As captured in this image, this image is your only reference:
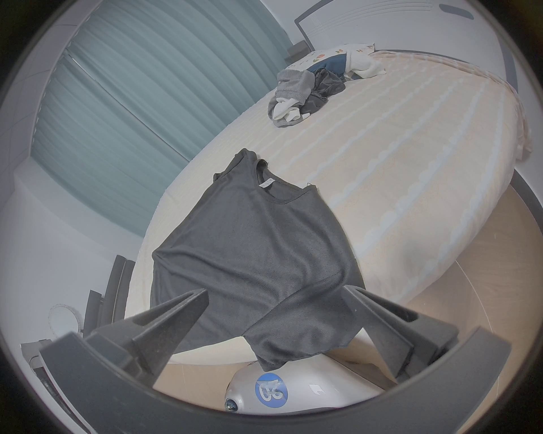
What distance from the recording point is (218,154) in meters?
0.728

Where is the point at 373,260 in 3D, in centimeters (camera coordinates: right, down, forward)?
(11.4, 4.9, 14.0)

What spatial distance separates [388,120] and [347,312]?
0.344m

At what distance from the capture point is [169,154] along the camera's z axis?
132.9 cm

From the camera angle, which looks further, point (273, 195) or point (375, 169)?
point (273, 195)

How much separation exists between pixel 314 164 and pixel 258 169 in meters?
0.138

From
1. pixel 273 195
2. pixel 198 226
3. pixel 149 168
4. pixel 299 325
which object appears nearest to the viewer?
pixel 299 325

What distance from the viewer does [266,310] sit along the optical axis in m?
0.171

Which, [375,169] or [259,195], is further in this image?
[259,195]

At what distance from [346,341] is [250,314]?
0.417 feet

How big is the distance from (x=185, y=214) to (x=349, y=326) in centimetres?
61.1

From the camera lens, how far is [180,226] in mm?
489

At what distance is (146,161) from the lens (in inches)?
50.74

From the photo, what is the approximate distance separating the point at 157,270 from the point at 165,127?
1.458 metres

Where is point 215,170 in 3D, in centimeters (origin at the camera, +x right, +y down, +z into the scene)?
(-24.0, -20.2, 59.5)

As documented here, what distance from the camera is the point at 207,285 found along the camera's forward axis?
10.09 inches

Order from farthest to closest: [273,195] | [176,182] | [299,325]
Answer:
[176,182] → [273,195] → [299,325]

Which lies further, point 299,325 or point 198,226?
point 198,226

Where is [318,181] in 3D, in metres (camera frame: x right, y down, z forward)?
(0.082, -0.062, 0.246)

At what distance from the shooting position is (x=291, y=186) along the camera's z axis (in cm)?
26.8

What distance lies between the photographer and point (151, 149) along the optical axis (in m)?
1.222

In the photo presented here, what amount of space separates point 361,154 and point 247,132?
585 mm

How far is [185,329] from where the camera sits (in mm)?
61
